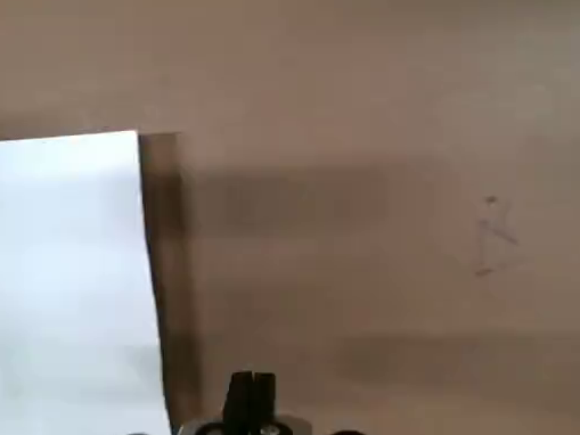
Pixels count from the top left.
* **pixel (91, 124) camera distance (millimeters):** 201
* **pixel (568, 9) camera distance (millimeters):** 153
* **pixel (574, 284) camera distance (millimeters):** 165
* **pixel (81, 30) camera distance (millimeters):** 195
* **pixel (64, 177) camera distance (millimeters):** 204
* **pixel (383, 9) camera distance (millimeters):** 166
